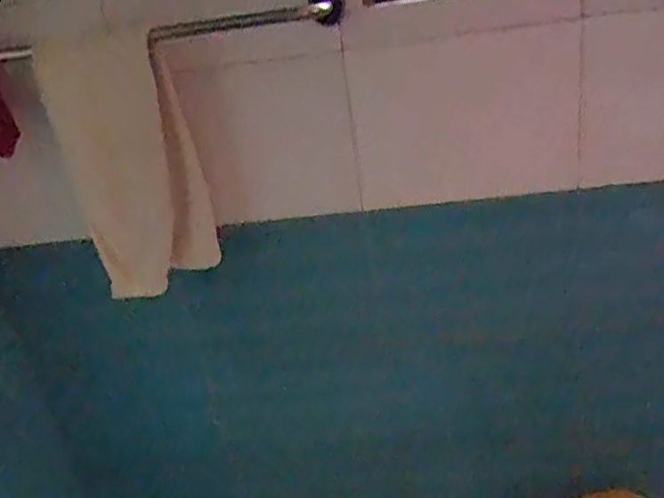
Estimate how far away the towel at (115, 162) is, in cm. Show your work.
Endpoints: (76, 37), (165, 291)
Real size ≈ 38.4 cm
Size in the image = sqrt((165 - 76)^2 + (291 - 37)^2) = 269 px
Focal length ≈ 640 px
Distance = focal length * real size / size in the image = 640 * 38.4 / 269 = 91.4 cm
